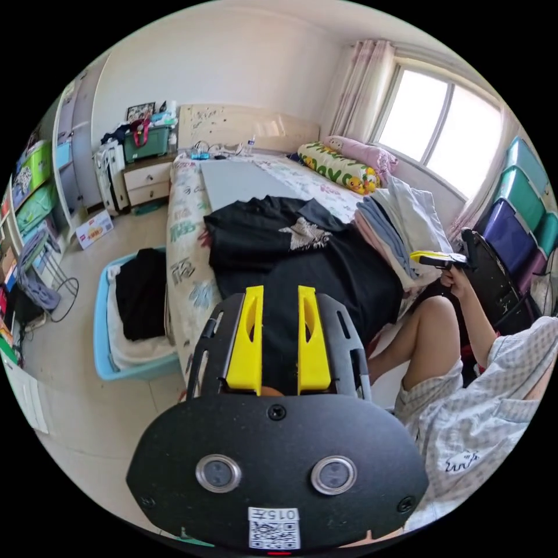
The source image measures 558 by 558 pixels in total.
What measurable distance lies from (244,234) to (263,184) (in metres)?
0.544

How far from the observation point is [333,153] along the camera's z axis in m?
1.322

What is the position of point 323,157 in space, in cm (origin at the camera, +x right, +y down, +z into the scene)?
(43.2, -128.2, 132.8)

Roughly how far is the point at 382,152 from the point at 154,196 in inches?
86.71

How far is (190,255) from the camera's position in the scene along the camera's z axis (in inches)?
15.01

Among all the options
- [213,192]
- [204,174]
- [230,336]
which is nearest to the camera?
[230,336]

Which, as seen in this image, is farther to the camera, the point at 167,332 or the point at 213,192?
the point at 213,192

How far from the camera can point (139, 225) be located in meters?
1.080

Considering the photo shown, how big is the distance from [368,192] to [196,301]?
1678mm

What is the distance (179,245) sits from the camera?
1.323 ft

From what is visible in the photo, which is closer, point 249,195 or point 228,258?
point 228,258

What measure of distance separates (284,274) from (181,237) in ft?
1.094

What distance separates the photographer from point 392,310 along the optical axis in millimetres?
454

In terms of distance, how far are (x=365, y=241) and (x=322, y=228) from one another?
0.594 feet

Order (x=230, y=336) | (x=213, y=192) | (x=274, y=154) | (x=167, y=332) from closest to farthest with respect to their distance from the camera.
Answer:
(x=230, y=336)
(x=167, y=332)
(x=213, y=192)
(x=274, y=154)

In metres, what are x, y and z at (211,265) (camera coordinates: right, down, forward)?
(-0.157, -0.041, 0.346)

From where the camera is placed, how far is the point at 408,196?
439 mm

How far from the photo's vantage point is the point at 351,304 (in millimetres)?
370

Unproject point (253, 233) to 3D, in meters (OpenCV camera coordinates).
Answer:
(-0.078, -0.144, 0.449)

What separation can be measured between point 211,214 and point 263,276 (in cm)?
31.2

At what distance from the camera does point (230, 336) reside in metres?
0.079

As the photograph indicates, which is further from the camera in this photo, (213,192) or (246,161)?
(246,161)

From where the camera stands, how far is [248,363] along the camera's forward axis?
68 mm
